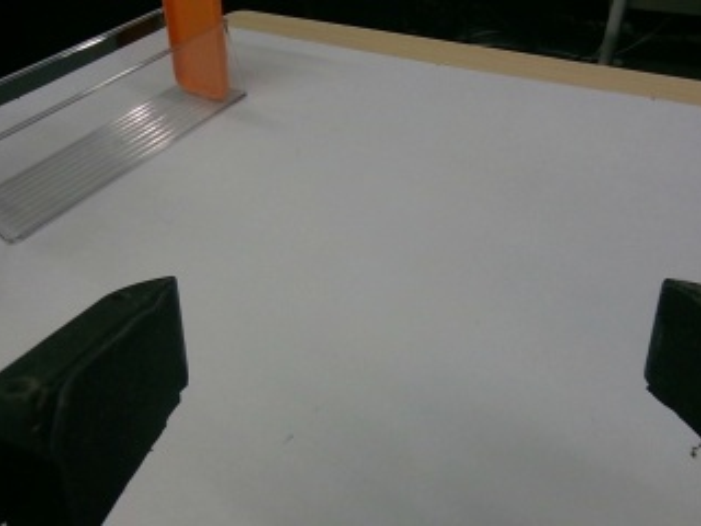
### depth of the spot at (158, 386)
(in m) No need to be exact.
approximately 0.08 m

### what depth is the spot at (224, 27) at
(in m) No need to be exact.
approximately 0.43 m

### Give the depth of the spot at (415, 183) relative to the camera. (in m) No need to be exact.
approximately 0.35 m

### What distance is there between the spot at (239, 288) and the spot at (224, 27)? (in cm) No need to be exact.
approximately 27 cm

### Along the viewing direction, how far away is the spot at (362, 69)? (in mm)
approximately 492 mm

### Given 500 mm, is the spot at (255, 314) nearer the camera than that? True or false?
true

